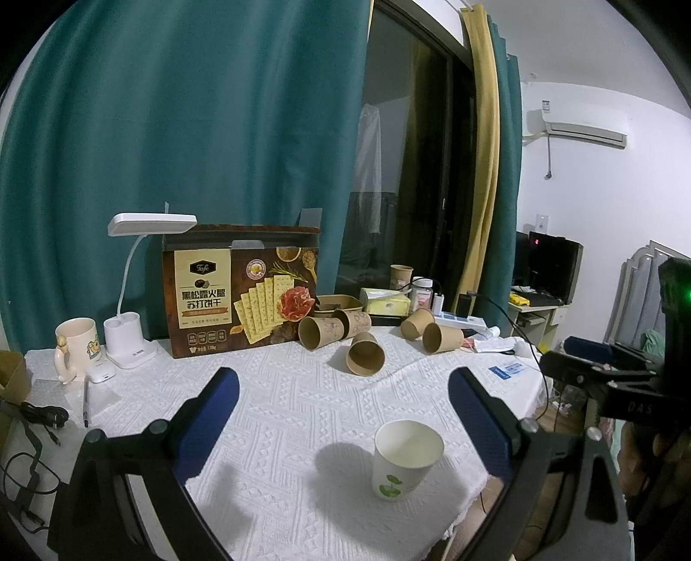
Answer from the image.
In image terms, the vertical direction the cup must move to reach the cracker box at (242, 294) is up.
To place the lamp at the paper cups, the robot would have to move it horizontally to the right in the image.
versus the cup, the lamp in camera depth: farther
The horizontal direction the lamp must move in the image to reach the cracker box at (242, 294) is right.
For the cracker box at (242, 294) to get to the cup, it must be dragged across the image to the right.
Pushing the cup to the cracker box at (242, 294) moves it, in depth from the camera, farther
